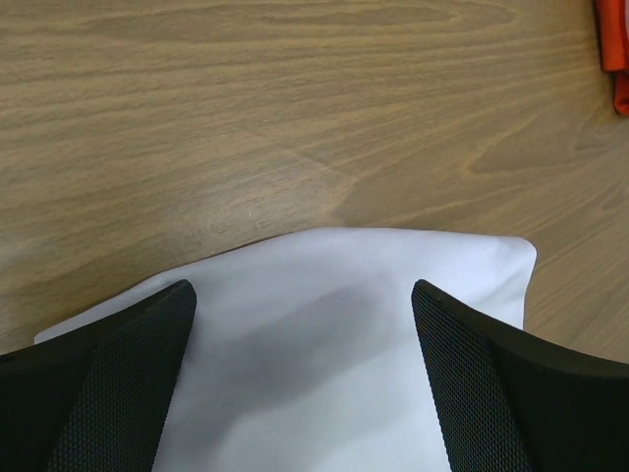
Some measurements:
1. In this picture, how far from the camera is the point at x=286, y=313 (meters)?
0.159 m.
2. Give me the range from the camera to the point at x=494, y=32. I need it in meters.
0.261 m.
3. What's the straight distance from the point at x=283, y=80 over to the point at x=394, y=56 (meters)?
0.074 m.
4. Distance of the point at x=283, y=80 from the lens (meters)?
0.180 m.
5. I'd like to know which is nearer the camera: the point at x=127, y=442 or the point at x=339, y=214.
The point at x=127, y=442.
